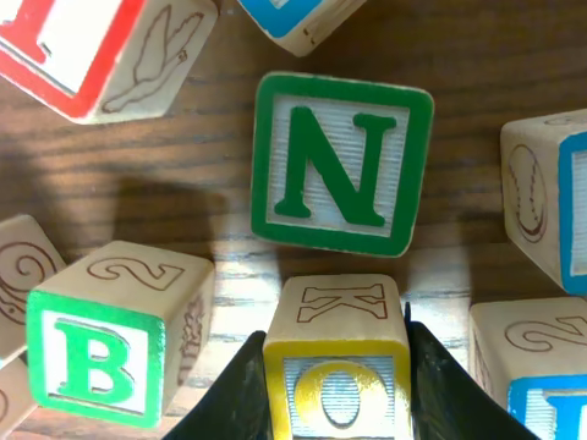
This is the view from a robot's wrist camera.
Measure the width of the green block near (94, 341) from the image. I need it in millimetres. ~29 millimetres.
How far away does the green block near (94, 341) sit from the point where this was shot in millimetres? ~82 millimetres.
